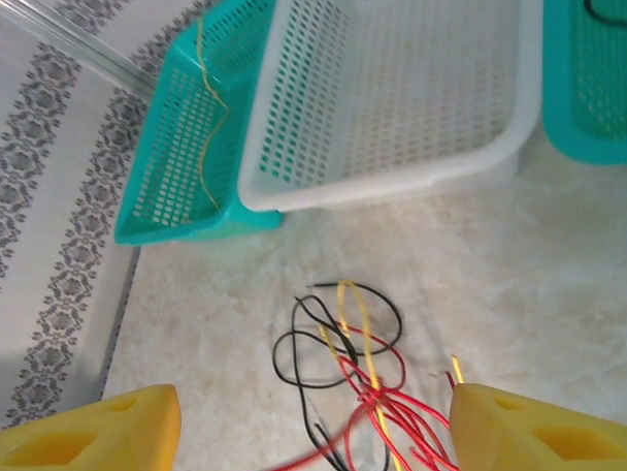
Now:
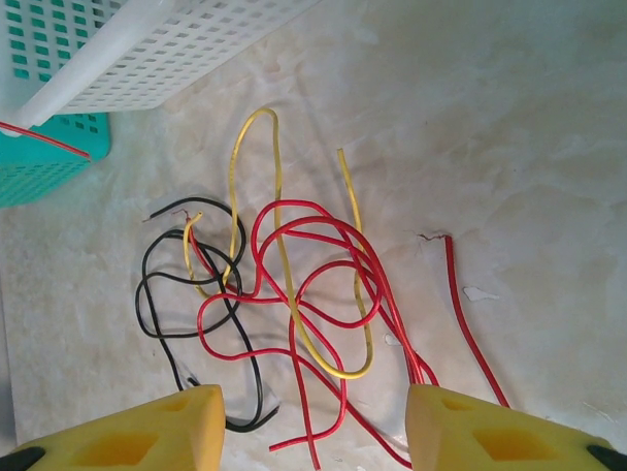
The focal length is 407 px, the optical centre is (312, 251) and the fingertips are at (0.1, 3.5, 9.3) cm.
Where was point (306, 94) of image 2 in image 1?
[469, 241]
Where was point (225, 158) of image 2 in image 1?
[386, 264]
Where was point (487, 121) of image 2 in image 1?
[614, 305]
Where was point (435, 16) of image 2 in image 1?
[585, 223]
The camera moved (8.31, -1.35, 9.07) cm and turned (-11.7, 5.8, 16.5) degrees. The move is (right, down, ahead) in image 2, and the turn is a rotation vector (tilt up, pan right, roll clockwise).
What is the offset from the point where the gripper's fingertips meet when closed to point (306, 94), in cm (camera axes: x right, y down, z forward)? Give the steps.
Match in image 1: (469, 241)
Lens distortion: small
Corrected for the turn = (469, 241) rotated by (11.7, -5.8, -16.5) degrees = (407, 120)
Shift in x = 407 - 306 = 101 px
Pixels from centre = 407 - 312 = 95 px
Depth = (focal length × move right - pixels from centre × move ahead) / shift = (407 × 8.31 - 95 × 9.07) / 101 = (3382.17 - 861.65) / 101 = 2520.52 / 101 = 25.0 cm
Right of the camera = (x - centre x) × depth / focal length = (306 - 312) × 25.0 / 407 = -0.4 cm
Down from the camera = (y - centre y) × depth / focal length = (94 - 251) × 25.0 / 407 = -9.6 cm
Offset = (right, down, depth) - fingertips = (-0.4, -9.6, 25.0) - (0.1, 3.5, 9.3) = (-0.5, -13.1, 15.7) cm
Between the fingers? no
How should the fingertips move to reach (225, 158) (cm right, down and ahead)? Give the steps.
Match in image 1: (386, 264)
Lens distortion: small
Corrected for the turn = (386, 264) rotated by (11.7, -5.8, -16.5) degrees = (334, 166)
Shift in x = 334 - 225 = 109 px
Pixels from centre = 334 - 312 = 22 px
Depth = (focal length × move right - pixels from centre × move ahead) / shift = (407 × 8.31 - 22 × 9.07) / 109 = (3382.17 - 199.54) / 109 = 3182.63 / 109 = 29.2 cm
Right of the camera = (x - centre x) × depth / focal length = (225 - 312) × 29.2 / 407 = -6.2 cm
Down from the camera = (y - centre y) × depth / focal length = (158 - 251) × 29.2 / 407 = -6.7 cm
Offset = (right, down, depth) - fingertips = (-6.2, -6.7, 29.2) - (0.1, 3.5, 9.3) = (-6.3, -10.2, 19.9) cm
Between the fingers? no
